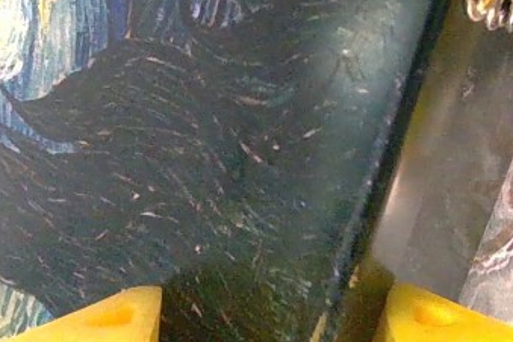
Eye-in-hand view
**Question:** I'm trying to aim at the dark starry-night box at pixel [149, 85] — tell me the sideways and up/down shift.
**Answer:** Correction is 1.8 cm left and 3.5 cm up.

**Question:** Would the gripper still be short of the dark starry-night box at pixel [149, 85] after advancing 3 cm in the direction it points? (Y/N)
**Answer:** N.

